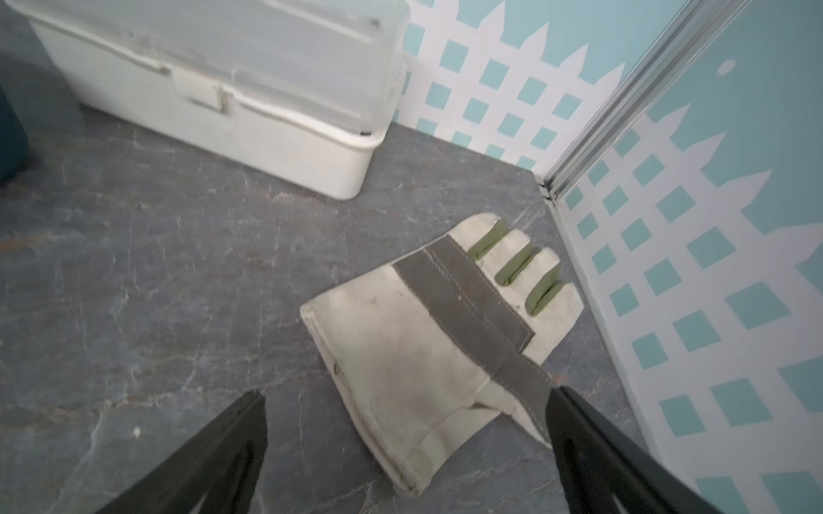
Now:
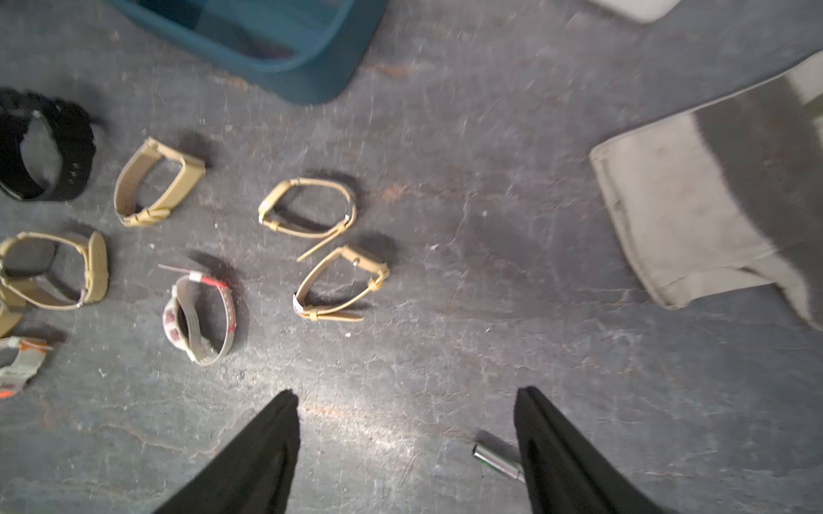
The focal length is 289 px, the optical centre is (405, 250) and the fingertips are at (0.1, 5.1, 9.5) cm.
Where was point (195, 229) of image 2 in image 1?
out of view
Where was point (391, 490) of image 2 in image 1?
out of view
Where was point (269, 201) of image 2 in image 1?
out of view
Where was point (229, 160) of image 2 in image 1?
out of view
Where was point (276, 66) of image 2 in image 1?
out of view
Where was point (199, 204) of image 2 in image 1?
out of view
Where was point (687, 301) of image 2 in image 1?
[431, 475]
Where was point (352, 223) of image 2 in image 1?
out of view
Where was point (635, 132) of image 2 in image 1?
[345, 286]
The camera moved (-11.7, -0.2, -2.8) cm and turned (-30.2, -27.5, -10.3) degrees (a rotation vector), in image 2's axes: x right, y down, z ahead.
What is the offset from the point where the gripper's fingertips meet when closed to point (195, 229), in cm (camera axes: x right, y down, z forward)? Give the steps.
In image 1: out of view, so can't triangulate
Depth by eye ≈ 24.6 cm
Right of the camera = (x − centre x) × depth / focal length = (195 − 405) × 24.6 / 289 = -17.9 cm
Down from the camera = (y − centre y) × depth / focal length = (229 − 250) × 24.6 / 289 = -1.8 cm
From the fingertips = (right, down, depth) − fingertips = (-17.9, -1.8, 24.6) − (0.1, 5.1, 9.5) = (-18.0, -6.9, 15.1) cm
Between the fingers? no
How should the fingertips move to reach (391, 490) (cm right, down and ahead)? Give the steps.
In image 1: out of view, so can't triangulate
Depth by eye ≈ 21.7 cm
Right of the camera ≈ -1.0 cm
Down from the camera ≈ 16.9 cm
From the fingertips = (right, down, depth) − fingertips = (-1.0, 16.9, 21.7) − (0.1, 5.1, 9.5) = (-1.1, 11.8, 12.2) cm
Between the fingers? no
